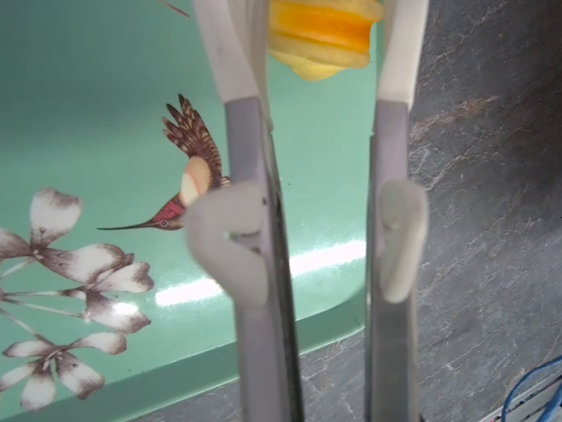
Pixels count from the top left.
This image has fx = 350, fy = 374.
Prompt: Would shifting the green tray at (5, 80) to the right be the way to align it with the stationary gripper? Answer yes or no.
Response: yes

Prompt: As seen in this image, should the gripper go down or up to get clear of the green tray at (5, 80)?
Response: down

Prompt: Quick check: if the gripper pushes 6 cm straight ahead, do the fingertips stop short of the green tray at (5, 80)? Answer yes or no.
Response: yes

